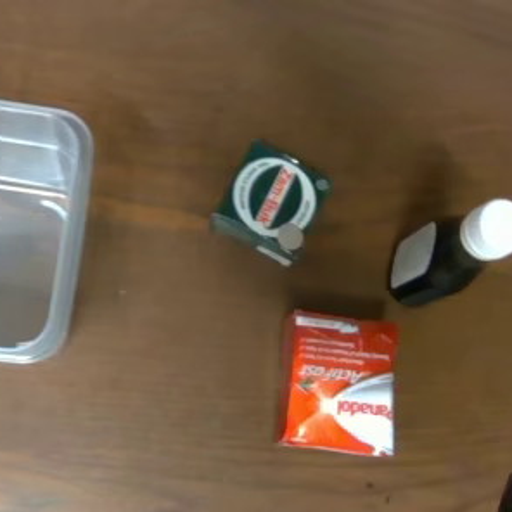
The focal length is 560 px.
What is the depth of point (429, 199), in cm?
41.8
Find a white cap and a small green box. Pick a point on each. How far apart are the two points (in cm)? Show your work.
White cap: at (497, 224), depth: about 29.8 cm
Small green box: at (270, 204), depth: about 37.4 cm
Difference in the image plane: about 11.7 cm
Depth difference = 37.4 - 29.8 = 7.6 cm
Straight-line distance = sqrt(difference in the image plane^2 + depth difference^2) = sqrt(11.7^2 + 7.6^2) = 14.0 cm
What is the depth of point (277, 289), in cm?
38.9
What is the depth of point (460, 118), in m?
0.435
